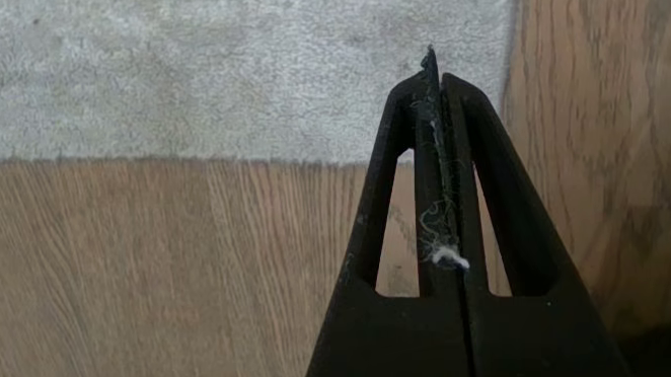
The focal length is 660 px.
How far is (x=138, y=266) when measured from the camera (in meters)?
0.58

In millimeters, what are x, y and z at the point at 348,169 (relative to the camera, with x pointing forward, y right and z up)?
(516, 11, 15)

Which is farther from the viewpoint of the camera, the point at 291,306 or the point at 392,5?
the point at 291,306

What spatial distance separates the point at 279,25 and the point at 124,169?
0.593 ft

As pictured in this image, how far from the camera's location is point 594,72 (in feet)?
1.51

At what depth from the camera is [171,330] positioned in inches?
24.17

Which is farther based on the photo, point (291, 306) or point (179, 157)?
point (291, 306)

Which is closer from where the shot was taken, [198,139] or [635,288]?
[198,139]

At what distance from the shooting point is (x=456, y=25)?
1.427 ft

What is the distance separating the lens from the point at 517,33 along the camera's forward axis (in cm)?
45.3

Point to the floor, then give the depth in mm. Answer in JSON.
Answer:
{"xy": [33, 311], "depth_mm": 624}

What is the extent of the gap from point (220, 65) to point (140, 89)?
0.07 meters

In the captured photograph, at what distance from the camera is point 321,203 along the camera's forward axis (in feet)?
1.75

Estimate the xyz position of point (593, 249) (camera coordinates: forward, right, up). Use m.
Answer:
(0.535, 0.214, -0.051)

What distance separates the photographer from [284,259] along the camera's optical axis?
56.5cm

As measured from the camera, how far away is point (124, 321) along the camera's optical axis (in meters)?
0.62

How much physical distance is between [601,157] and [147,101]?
0.35 m

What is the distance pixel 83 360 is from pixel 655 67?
0.56 m
